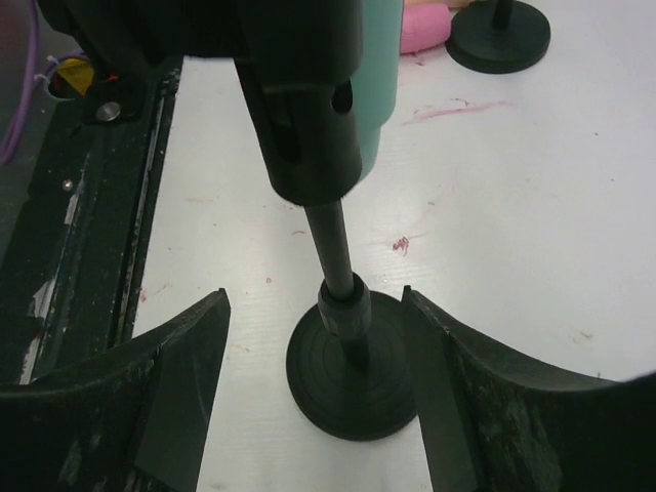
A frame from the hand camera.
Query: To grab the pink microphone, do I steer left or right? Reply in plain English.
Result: The pink microphone lies to the gripper's right.
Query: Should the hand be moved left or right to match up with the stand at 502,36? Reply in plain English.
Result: From the hand's current position, the stand at 502,36 is to the right.
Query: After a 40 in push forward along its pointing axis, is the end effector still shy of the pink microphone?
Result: no
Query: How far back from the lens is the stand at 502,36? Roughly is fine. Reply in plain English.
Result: The z-distance from the camera to the stand at 502,36 is 17 in.
